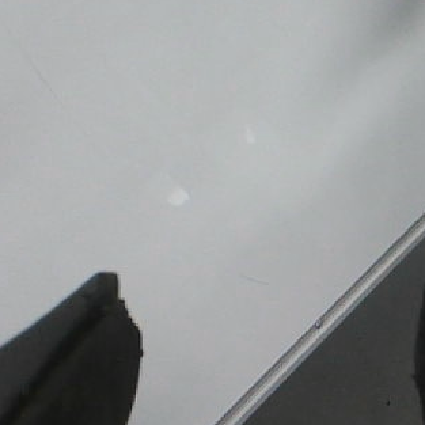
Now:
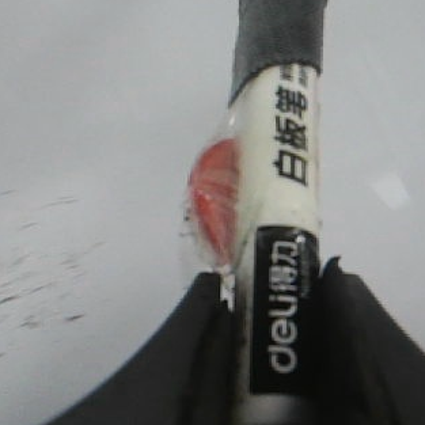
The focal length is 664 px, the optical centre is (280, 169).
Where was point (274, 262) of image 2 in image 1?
moved
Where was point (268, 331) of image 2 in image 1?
moved
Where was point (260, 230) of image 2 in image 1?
moved
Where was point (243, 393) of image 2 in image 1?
moved
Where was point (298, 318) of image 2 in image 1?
moved
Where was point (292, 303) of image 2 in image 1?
moved
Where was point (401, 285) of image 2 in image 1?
[122, 260]
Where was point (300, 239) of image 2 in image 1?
moved
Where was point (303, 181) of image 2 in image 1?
moved
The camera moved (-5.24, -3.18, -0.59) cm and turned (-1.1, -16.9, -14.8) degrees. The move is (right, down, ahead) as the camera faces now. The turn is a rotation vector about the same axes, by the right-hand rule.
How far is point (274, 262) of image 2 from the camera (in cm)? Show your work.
Same point in image 1: it moved, so can't triangulate
Estimated depth ≈ 11.2 cm
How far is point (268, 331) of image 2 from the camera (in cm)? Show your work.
Same point in image 1: it moved, so can't triangulate
Estimated depth ≈ 10.7 cm
